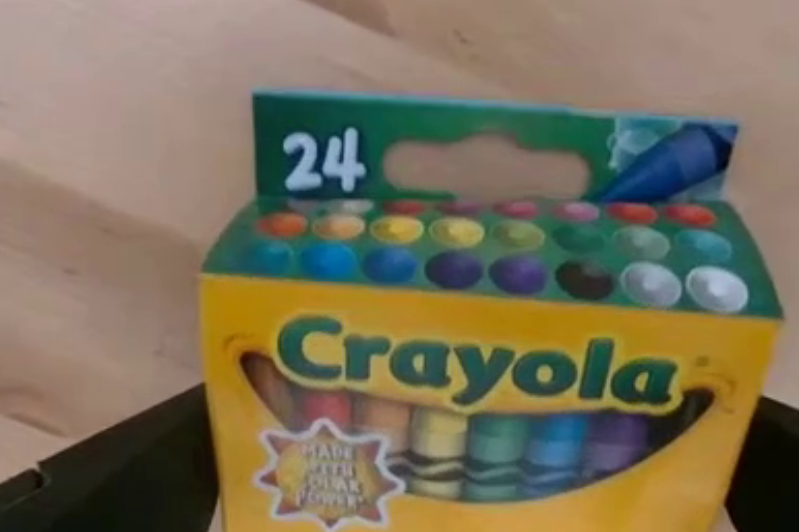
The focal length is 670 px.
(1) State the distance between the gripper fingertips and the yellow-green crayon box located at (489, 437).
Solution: About 18 millimetres straight-line.
